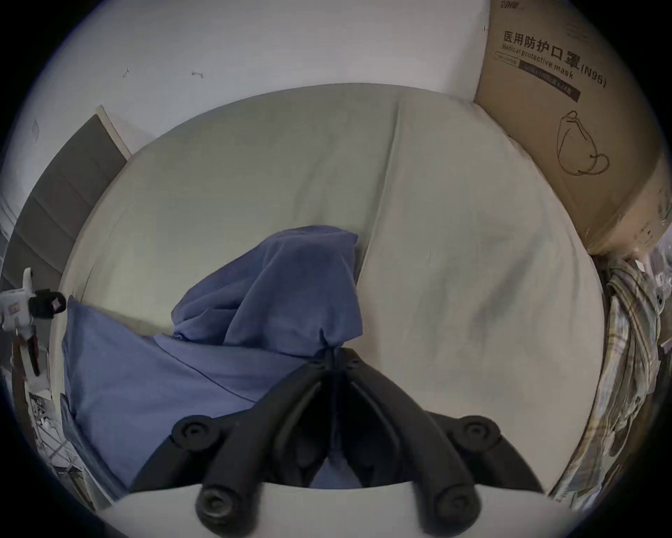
So is the spot at column 476, row 387 further from the camera than 200 mm, would you say? Reply YES or NO. -> NO
So is the spot at column 256, row 193 further from the camera than 80 mm, would you say? Reply YES or NO. -> YES
So is the spot at column 493, row 340 further from the camera than 80 mm, would you say? Reply YES or NO. -> YES
So is the spot at column 429, row 276 further from the camera than 300 mm, would you say? Reply YES or NO. -> NO
